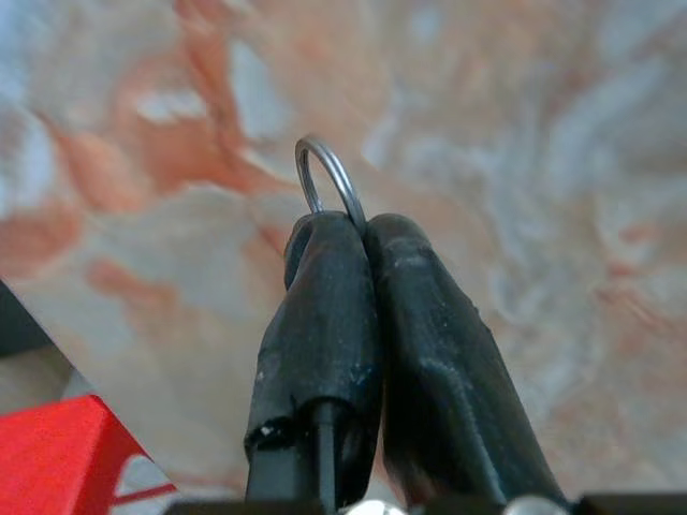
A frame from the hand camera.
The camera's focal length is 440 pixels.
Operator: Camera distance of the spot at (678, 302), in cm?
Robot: 25.5 cm
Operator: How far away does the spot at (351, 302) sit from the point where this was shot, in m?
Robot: 0.062 m
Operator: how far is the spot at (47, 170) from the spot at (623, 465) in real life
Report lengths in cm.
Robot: 42.0 cm
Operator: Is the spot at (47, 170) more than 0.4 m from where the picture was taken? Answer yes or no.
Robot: no
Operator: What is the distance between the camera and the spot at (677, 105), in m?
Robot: 0.195 m
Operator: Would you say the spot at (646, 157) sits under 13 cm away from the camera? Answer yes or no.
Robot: no
